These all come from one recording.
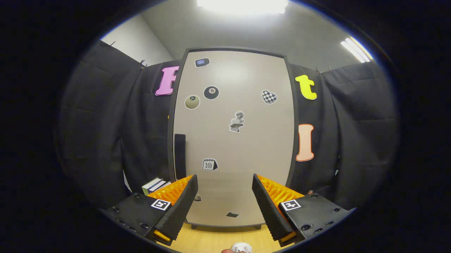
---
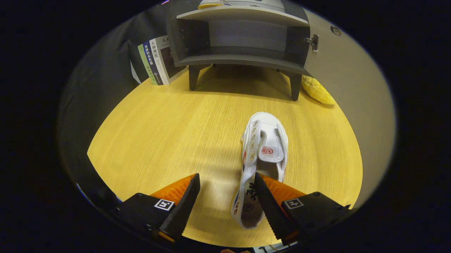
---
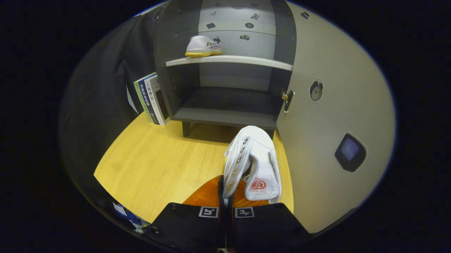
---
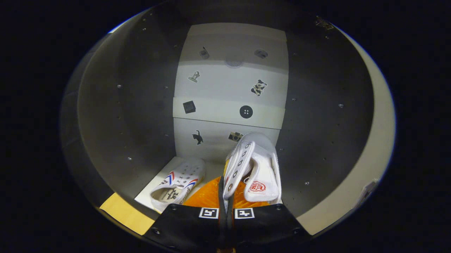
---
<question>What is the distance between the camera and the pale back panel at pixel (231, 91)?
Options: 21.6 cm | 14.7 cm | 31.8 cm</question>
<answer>31.8 cm</answer>
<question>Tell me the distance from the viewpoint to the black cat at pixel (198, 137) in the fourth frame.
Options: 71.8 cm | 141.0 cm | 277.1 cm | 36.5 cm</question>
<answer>36.5 cm</answer>
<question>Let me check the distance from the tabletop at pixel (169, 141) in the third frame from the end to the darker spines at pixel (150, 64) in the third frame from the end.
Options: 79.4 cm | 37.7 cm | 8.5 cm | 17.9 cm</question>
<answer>37.7 cm</answer>
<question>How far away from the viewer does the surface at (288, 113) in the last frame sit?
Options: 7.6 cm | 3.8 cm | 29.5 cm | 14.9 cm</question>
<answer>29.5 cm</answer>
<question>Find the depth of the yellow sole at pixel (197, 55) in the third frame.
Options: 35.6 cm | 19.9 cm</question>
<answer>19.9 cm</answer>
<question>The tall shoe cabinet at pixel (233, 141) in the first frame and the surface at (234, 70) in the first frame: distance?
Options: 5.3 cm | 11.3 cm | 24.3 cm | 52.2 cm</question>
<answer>24.3 cm</answer>
